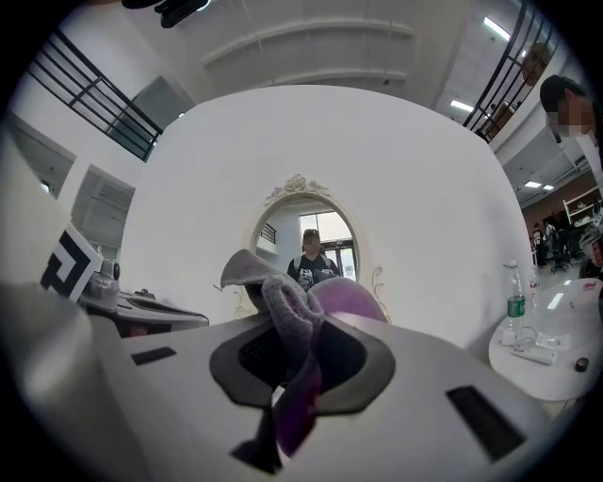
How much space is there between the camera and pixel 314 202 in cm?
64.6

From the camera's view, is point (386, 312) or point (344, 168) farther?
point (344, 168)

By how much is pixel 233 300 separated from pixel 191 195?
2.341 feet

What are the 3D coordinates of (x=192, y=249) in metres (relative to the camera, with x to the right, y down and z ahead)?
(-0.615, 0.052, 0.664)

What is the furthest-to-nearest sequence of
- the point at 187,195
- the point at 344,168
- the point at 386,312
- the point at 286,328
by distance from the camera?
the point at 187,195, the point at 344,168, the point at 386,312, the point at 286,328

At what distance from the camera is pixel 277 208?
0.666m

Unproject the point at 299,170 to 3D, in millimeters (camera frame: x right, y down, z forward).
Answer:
(-27, -333, 650)

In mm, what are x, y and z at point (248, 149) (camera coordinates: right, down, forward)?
(-344, -552, 752)

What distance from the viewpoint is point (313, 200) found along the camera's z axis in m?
0.649

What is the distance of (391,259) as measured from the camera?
0.491 m

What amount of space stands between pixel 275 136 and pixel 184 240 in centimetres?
82.3

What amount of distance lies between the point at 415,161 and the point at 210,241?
3.764ft

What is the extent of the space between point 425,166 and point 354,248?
0.605 metres

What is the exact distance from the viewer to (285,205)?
667 mm

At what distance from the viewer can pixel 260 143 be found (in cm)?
74.8

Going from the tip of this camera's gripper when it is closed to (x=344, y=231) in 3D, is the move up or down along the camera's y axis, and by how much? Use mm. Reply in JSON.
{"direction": "up", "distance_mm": 89}

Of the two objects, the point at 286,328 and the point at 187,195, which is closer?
the point at 286,328

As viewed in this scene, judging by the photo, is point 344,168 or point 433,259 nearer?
point 433,259

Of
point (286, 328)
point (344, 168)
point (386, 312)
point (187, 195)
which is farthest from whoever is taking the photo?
point (187, 195)

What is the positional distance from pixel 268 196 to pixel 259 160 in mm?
258

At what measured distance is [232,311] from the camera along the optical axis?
0.555 metres

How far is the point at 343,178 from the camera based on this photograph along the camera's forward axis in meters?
0.605

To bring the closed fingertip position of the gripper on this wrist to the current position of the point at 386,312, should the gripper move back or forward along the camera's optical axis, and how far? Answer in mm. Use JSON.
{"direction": "forward", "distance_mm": 344}

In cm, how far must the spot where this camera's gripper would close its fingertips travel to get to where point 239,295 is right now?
56.3

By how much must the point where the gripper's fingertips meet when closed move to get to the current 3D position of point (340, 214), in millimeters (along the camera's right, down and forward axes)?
(162, -163, 492)

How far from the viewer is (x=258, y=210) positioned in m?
0.634

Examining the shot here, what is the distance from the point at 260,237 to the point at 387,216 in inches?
22.40
